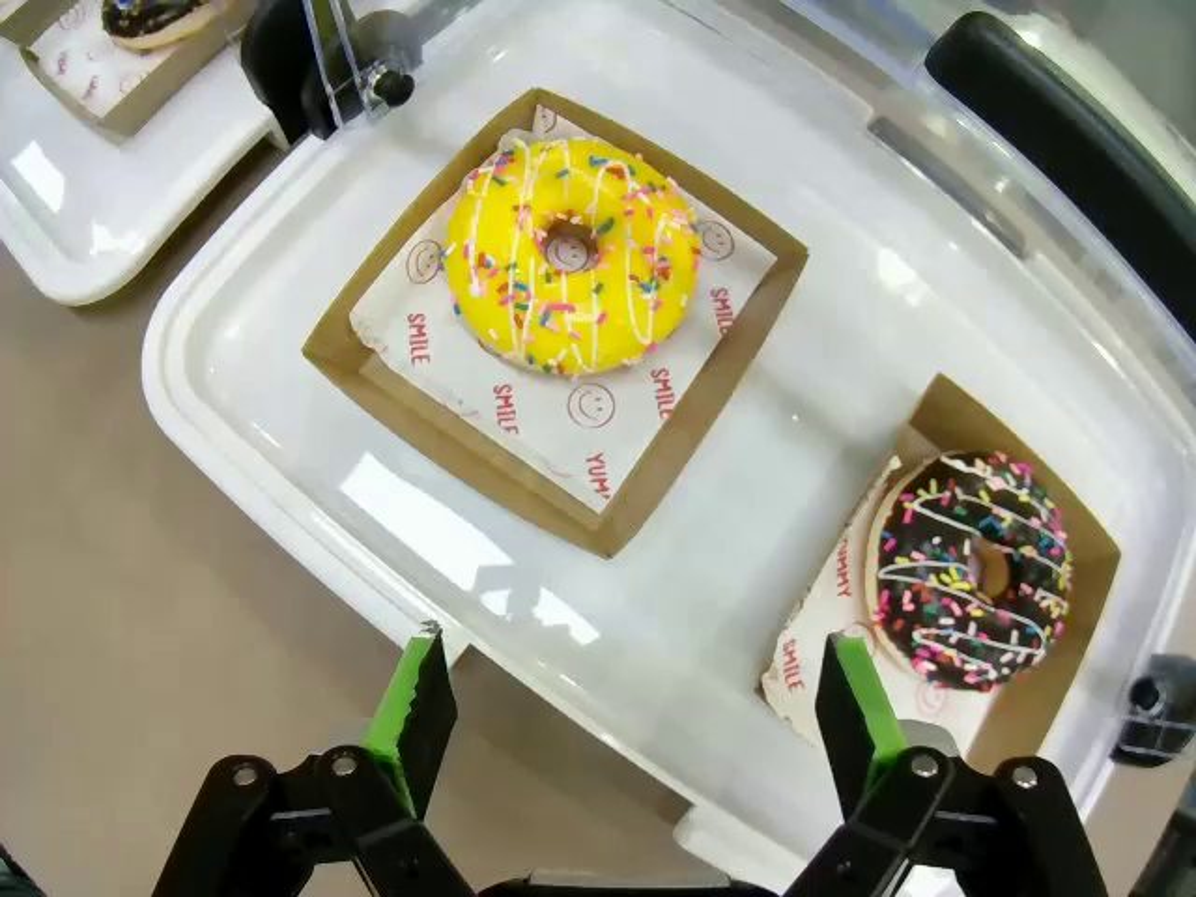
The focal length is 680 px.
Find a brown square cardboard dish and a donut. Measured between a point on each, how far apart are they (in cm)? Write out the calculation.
Brown square cardboard dish: at (471, 456), depth ≈ 23.6 cm
Donut: at (574, 243), depth ≈ 24.4 cm
Gap in the image plane ≈ 8.7 cm
Depth gap = 24.4 - 23.6 = 0.8 cm
Distance = sqrt(gap in the image plane^2 + depth gap^2) = sqrt(8.7^2 + 0.8^2) = 8.7 cm
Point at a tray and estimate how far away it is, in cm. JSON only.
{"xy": [645, 643], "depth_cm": 23.7}
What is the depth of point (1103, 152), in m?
0.068
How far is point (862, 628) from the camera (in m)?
0.229
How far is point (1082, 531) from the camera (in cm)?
24.2
